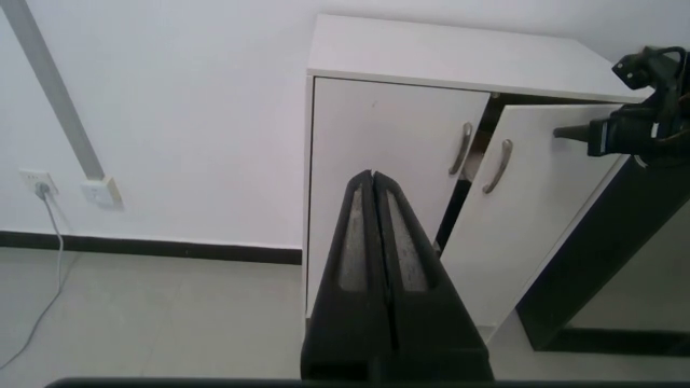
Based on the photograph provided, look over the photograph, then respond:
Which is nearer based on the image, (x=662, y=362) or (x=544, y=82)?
(x=544, y=82)

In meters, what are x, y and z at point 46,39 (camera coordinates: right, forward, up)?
(-0.569, 0.674, 0.307)

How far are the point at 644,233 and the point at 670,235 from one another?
0.174 ft

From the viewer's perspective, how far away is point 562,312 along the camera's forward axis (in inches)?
33.19

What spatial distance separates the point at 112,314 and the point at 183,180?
0.424 metres

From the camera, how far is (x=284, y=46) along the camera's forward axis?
0.682m

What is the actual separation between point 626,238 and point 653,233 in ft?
0.159

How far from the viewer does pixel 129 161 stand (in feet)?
2.809

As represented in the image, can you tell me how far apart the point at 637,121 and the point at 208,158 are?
0.803 m

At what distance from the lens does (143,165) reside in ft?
2.840

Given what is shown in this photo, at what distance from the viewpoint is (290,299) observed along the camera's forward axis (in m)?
1.023

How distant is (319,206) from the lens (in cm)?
58.2

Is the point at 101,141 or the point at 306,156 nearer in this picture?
the point at 306,156

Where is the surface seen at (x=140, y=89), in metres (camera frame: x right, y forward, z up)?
(-0.426, 0.739, 0.229)

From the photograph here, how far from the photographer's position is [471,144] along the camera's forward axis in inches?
20.57

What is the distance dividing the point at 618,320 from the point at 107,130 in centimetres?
133.4

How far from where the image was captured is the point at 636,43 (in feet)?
2.247

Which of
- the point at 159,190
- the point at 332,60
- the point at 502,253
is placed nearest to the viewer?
the point at 332,60

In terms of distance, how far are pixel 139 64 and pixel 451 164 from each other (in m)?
0.636

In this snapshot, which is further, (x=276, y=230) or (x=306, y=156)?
(x=276, y=230)

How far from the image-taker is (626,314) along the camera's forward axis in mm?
869

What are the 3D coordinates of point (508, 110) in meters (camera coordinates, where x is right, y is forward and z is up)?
(0.227, 0.481, 0.121)

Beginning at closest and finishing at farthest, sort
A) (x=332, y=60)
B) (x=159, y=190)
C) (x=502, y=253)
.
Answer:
(x=332, y=60) → (x=502, y=253) → (x=159, y=190)
